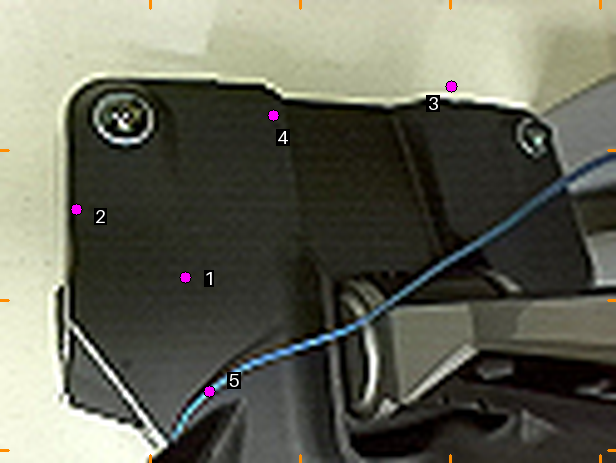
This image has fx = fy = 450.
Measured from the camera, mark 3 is 987mm away.
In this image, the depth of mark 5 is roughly 393mm.
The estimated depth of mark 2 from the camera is 408mm.
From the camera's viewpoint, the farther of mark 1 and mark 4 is mark 4.
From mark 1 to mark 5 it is 105mm.
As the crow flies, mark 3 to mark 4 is 637mm.
